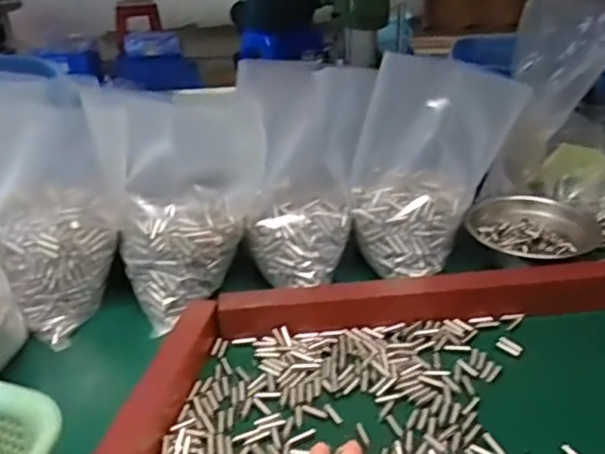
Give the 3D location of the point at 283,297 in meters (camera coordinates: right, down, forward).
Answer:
(-0.018, 0.065, 0.553)

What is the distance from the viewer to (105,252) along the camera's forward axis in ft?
1.875

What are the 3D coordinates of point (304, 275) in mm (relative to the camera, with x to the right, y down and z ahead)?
(1, 47, 580)

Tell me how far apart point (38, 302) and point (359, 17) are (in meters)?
0.458

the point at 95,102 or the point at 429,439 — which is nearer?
the point at 429,439

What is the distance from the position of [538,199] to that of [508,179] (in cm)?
3.7

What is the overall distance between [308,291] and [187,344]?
123 millimetres

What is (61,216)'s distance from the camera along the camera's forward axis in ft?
1.793

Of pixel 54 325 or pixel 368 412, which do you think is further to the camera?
pixel 54 325

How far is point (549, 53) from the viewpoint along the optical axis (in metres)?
0.652

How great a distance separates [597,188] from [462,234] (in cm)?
18.0

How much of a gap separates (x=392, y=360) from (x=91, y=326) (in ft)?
0.980

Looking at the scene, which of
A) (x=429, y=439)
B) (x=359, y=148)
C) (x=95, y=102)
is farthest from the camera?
(x=359, y=148)

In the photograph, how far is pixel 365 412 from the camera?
463 millimetres

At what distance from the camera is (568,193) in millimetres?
678

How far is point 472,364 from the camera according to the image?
0.505m

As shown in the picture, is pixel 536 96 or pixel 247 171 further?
pixel 536 96

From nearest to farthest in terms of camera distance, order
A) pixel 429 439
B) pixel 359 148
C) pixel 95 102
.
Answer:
pixel 429 439 → pixel 95 102 → pixel 359 148

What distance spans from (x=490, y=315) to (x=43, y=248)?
16.08 inches

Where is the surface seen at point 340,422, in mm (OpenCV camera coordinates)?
(29, 147, 455)

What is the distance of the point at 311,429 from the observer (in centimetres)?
44.5

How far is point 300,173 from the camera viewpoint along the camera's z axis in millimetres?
593

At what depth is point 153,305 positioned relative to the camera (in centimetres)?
56.9
